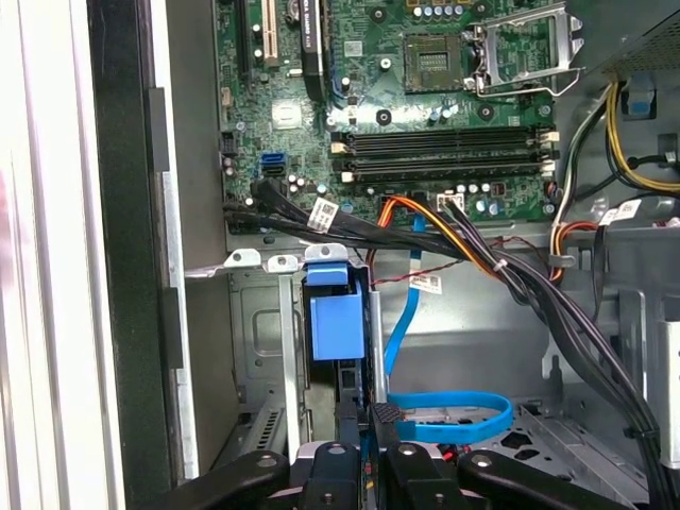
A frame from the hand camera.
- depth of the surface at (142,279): 157mm
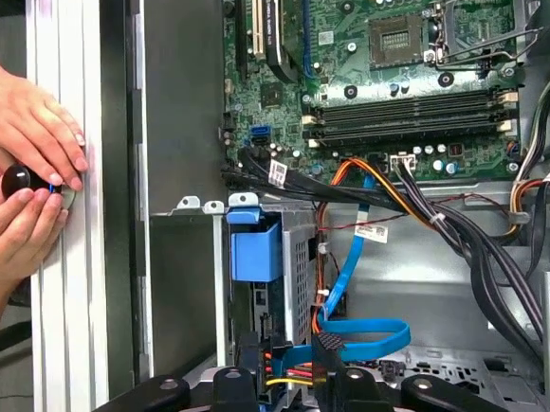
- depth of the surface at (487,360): 303mm
